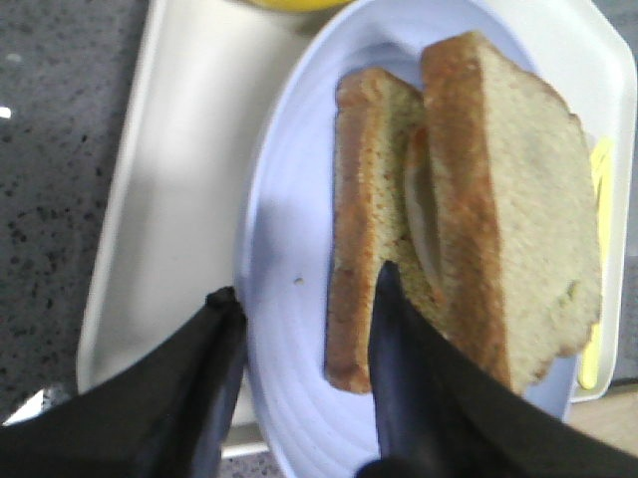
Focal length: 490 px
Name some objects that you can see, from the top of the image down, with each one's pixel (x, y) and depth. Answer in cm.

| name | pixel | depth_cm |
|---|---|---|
| white tray | [209, 73] | 16.9 |
| yellow object | [601, 156] | 38.6 |
| bread sandwich | [478, 183] | 15.3 |
| light blue plate | [313, 429] | 17.6 |

